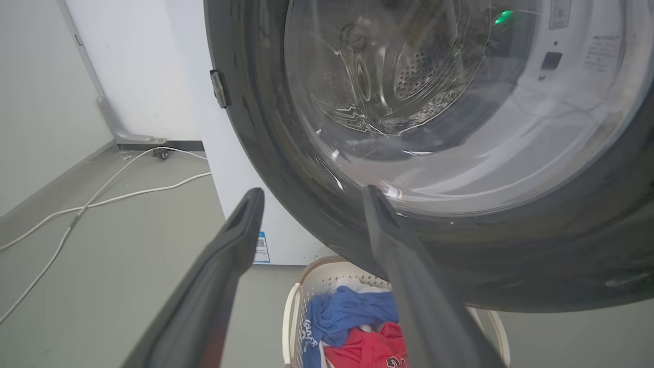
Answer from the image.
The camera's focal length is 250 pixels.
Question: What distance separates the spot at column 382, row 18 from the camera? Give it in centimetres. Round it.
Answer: The camera is 33 centimetres from the spot at column 382, row 18.

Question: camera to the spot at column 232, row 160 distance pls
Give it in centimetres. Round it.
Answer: Approximately 42 centimetres.

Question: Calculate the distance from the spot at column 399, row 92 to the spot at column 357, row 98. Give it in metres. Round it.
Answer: Roughly 0.07 metres.

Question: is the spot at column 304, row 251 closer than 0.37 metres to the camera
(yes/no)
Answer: No

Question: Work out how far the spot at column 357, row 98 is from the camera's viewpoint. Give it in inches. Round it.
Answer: It's 16 inches away.

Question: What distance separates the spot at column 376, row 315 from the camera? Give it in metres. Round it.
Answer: 0.44 metres from the camera.

